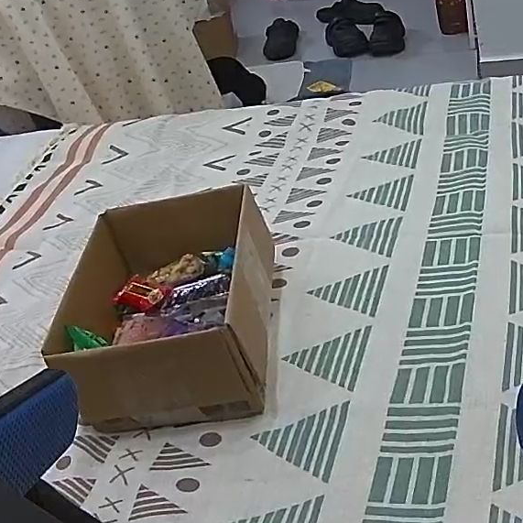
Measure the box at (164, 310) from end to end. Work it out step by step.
Physical span ~ 18.2 cm
Endpoints: (51, 324), (271, 297)
Span in the image = sqrt((271 - 51)**2 + (324 - 297)**2) = 222 px
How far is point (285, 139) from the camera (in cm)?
91.6
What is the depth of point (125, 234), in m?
0.654
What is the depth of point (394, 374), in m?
0.520
